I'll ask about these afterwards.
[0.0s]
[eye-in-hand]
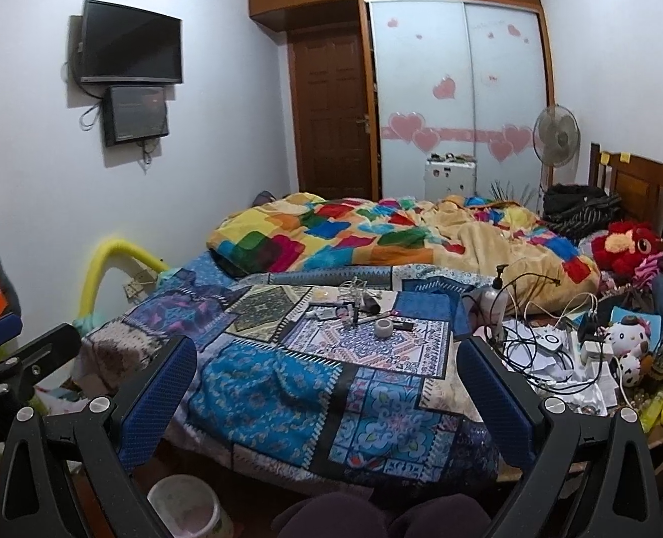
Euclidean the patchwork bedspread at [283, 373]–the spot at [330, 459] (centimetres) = 18
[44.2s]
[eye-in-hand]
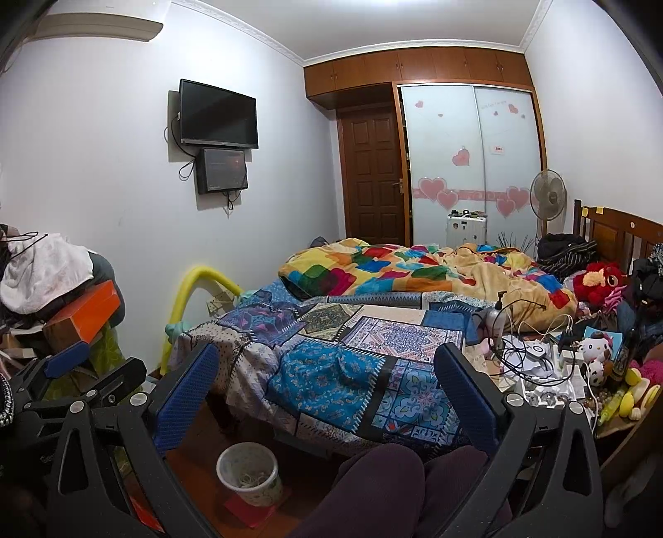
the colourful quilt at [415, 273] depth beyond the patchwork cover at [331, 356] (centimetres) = 35
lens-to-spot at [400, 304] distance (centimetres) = 90
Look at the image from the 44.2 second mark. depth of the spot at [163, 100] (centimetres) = 98
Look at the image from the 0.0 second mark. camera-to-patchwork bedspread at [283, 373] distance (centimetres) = 53
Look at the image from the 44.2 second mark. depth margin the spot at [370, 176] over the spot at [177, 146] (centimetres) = 186
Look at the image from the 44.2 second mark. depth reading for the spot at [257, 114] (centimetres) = 172
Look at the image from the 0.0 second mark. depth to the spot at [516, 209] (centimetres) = 127
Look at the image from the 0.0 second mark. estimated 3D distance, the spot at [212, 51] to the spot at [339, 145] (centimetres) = 159
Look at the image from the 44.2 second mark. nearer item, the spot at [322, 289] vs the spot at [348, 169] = spot at [322, 289]
